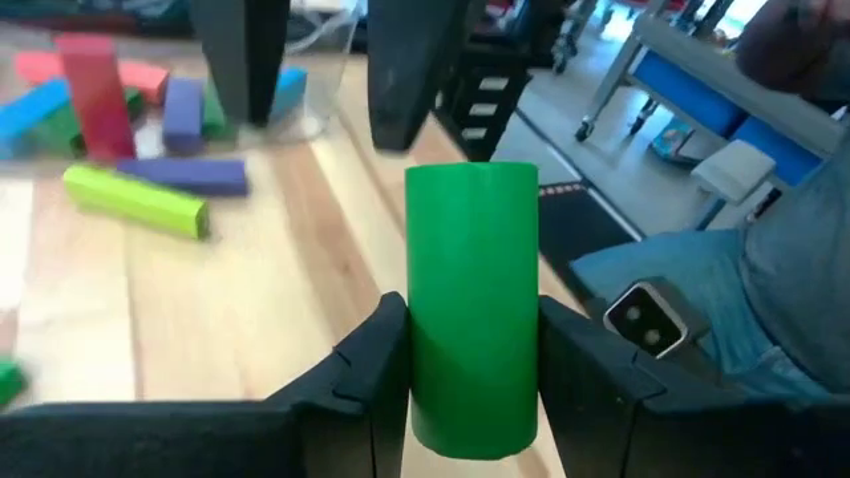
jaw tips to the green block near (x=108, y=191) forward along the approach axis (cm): 14.1
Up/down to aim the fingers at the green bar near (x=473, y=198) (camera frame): up
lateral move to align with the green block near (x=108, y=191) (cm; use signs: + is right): -19.4
